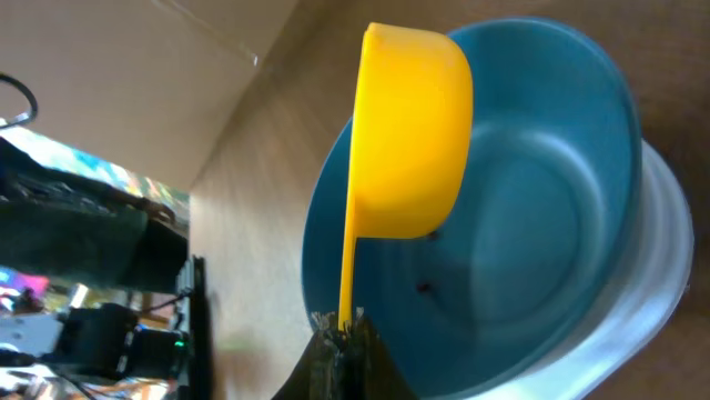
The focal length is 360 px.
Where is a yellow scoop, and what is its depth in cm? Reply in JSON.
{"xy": [413, 117], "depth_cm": 9.8}
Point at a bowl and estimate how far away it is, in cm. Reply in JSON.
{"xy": [474, 293], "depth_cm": 18.9}
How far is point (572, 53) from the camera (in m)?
0.13
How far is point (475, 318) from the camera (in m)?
0.18
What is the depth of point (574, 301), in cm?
15.2
